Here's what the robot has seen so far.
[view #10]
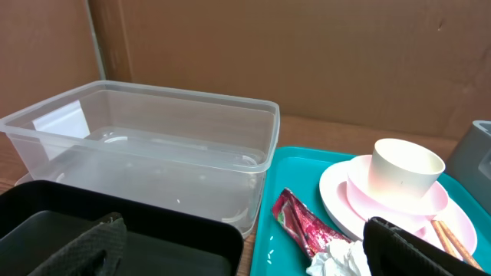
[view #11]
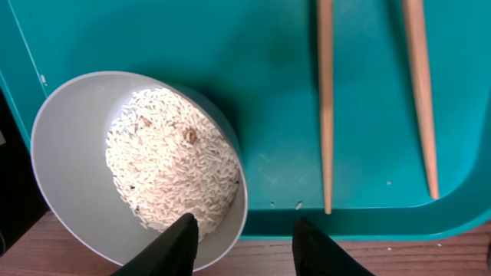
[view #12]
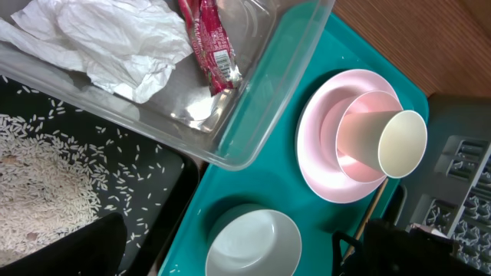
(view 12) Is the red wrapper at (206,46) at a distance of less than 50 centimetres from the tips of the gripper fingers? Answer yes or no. Yes
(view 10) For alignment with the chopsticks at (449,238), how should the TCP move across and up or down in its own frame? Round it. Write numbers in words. Twenty-two centimetres right / fifteen centimetres down
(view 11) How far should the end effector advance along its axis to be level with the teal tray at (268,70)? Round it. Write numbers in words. Eight centimetres
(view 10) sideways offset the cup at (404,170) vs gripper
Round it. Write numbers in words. Eighteen centimetres right
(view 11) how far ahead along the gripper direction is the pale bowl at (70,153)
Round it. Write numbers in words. Six centimetres
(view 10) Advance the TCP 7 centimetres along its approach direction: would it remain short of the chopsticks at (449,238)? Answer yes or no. Yes
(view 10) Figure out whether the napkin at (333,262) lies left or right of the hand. Right
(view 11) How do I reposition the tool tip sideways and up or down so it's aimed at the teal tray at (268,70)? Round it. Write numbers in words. One centimetre right / four centimetres up
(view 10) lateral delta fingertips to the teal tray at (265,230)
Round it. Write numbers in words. Two centimetres right
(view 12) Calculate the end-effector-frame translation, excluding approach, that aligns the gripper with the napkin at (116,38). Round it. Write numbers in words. Ten centimetres left / six centimetres up
